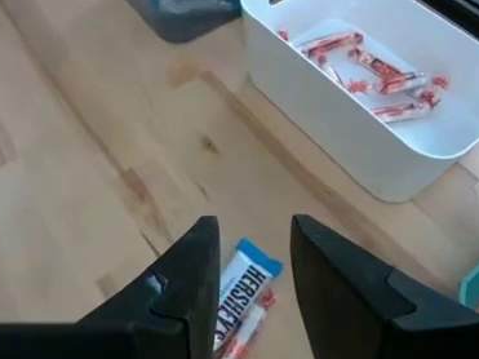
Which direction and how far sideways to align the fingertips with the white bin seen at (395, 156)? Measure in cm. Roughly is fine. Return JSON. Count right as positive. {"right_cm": 10}
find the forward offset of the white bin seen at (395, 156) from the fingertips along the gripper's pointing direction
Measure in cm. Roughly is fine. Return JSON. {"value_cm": 15}
